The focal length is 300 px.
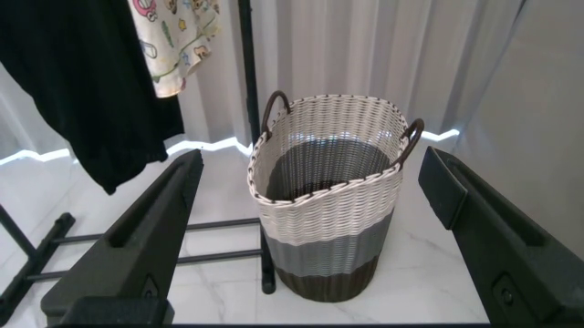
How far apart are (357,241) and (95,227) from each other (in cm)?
93.5

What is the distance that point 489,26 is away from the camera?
1.239 metres

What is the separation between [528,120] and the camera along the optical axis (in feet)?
3.466

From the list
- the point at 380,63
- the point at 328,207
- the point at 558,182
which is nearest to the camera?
the point at 328,207

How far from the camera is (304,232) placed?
25.10 inches

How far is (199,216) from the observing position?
1097 mm

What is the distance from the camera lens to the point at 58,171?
4.312 ft

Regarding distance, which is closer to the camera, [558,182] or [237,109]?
[558,182]

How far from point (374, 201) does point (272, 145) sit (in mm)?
284

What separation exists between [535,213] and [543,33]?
630mm

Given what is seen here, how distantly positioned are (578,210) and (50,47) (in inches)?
56.12

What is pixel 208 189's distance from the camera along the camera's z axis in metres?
1.225

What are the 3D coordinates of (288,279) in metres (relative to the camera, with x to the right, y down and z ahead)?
(-0.005, 0.300, 0.764)

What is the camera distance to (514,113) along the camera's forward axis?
1.117m

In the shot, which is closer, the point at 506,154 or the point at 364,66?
the point at 506,154

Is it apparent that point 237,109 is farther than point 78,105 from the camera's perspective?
Yes

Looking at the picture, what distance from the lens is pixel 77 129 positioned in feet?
2.075

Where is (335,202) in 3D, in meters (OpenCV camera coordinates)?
(0.094, 0.081, 0.618)

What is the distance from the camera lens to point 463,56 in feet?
4.367

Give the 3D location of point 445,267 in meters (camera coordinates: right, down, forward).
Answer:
(0.475, 0.317, 0.894)

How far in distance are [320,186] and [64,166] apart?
1.199 m

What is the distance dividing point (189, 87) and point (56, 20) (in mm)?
739

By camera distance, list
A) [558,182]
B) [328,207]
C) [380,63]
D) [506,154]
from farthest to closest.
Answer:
1. [380,63]
2. [506,154]
3. [558,182]
4. [328,207]
